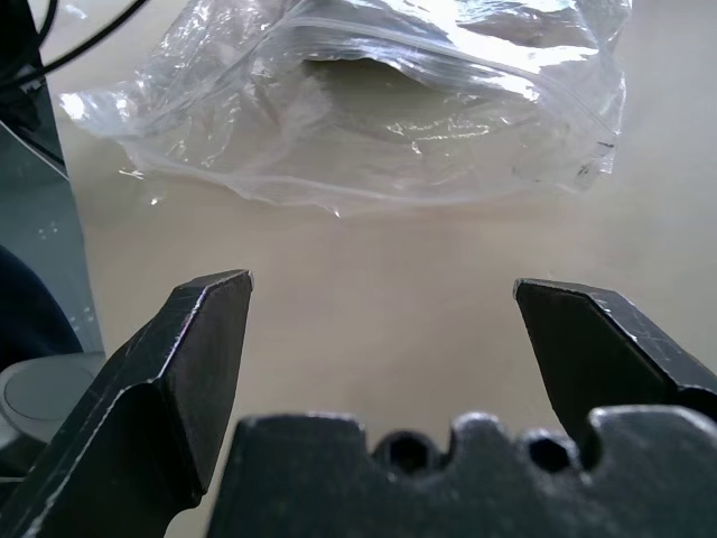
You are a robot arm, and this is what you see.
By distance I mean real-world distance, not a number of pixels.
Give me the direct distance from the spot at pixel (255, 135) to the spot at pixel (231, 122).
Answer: 1.6 centimeters
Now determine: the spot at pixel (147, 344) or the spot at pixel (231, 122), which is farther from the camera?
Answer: the spot at pixel (231, 122)
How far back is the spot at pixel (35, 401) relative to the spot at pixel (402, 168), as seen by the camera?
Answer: 12.3 centimeters
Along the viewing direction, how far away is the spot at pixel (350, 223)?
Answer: 17.3 centimeters
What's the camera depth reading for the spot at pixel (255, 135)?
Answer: 21.4 centimeters
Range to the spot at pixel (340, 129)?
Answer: 20.3 centimeters
